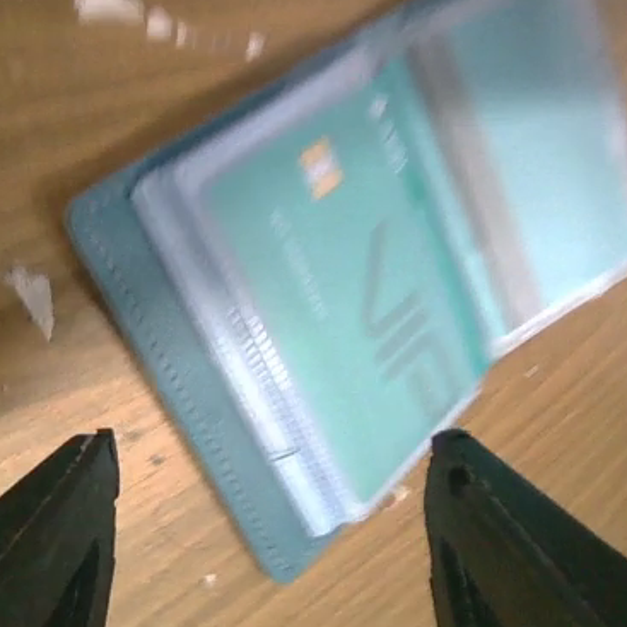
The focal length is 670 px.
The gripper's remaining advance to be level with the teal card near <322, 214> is 0.06 m.
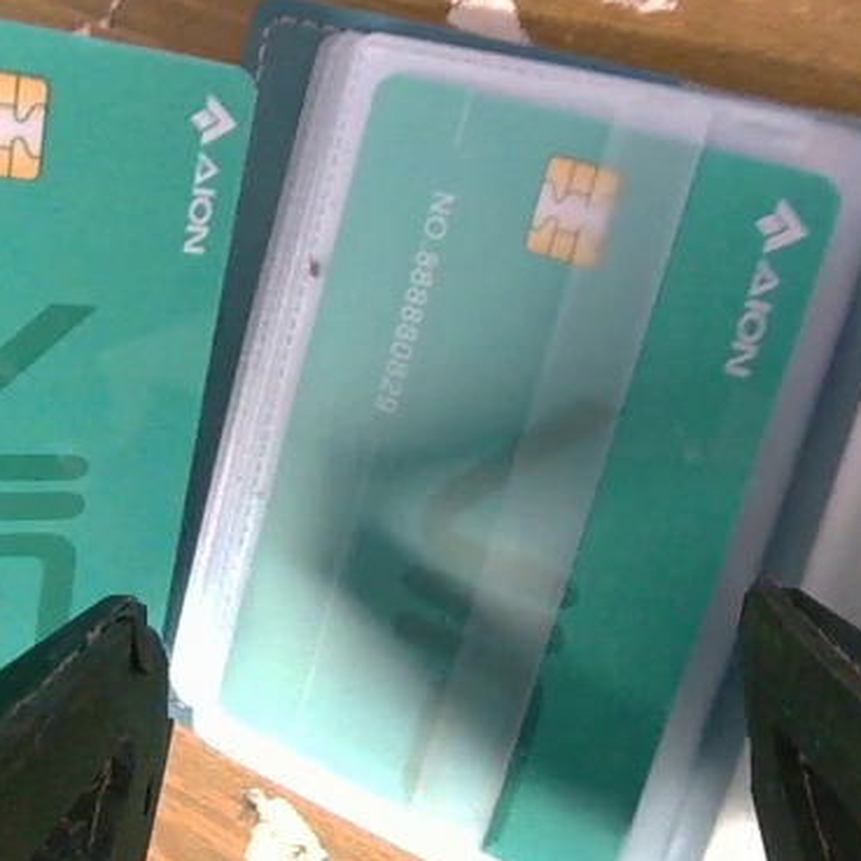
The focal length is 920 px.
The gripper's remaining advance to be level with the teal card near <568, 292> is 0.02 m.
